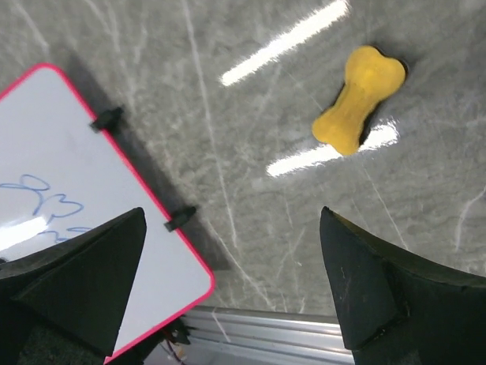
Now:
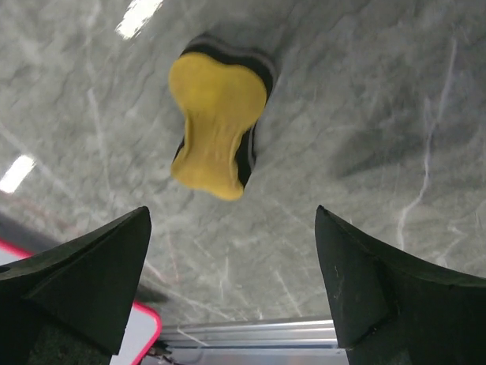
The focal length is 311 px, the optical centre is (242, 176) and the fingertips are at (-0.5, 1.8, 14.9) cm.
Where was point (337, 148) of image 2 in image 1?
[431, 137]
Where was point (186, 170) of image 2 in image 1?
[325, 124]
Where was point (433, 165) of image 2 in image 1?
out of view
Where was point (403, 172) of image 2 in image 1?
[474, 167]
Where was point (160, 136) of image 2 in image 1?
[309, 105]
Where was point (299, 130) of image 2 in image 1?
[409, 118]
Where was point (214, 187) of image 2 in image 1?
[337, 143]
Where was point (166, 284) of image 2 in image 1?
[235, 249]
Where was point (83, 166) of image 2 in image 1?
[238, 118]
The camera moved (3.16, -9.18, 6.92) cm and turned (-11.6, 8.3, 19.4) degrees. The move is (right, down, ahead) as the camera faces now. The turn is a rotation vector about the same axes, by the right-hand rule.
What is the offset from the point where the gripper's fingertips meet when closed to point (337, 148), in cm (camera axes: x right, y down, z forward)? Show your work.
In image 1: (431, 137)
Lens distortion: small
With the camera's turn undone = (431, 137) rotated by (11.6, -8.3, -19.4) degrees = (351, 23)
Parallax in y = 23 - 148 = -125 px
Pixels from centre = 23 - 176 = -153 px
Depth = (focal length × move down - pixels from centre × move ahead) / parallax = (311 × (-9.18) - (-153) × 6.92) / (-125) = (-2854.98 - (-1058.76)) / (-125) = -1796.22 / (-125) = 14.4 cm
Right of the camera = (x - centre x) × depth / focal length = (337 - 242) × 14.4 / 311 = 4.4 cm
Down from the camera = (y - centre y) × depth / focal length = (148 - 176) × 14.4 / 311 = -1.3 cm
Offset = (right, down, depth) - fingertips = (4.4, -1.3, 14.4) - (-0.5, 1.8, 14.9) = (4.9, -3.1, -0.5) cm
Is that point where the fingertips would close? no
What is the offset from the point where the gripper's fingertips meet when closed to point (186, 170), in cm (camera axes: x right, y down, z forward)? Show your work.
In image 1: (325, 124)
Lens distortion: small
With the camera's turn undone = (325, 124) rotated by (11.6, -8.3, -19.4) degrees = (249, 41)
Parallax in y = 41 - 170 = -129 px
Pixels from centre = 41 - 176 = -135 px
Depth = (focal length × move down - pixels from centre × move ahead) / parallax = (311 × (-9.18) - (-135) × 6.92) / (-129) = (-2854.98 - (-934.2)) / (-129) = -1920.78 / (-129) = 14.9 cm
Right of the camera = (x - centre x) × depth / focal length = (186 - 242) × 14.9 / 311 = -2.7 cm
Down from the camera = (y - centre y) × depth / focal length = (170 - 176) × 14.9 / 311 = -0.3 cm
Offset = (right, down, depth) - fingertips = (-2.7, -0.3, 14.9) - (-0.5, 1.8, 14.9) = (-2.2, -2.1, 0.0) cm
Is that point where the fingertips would close? no
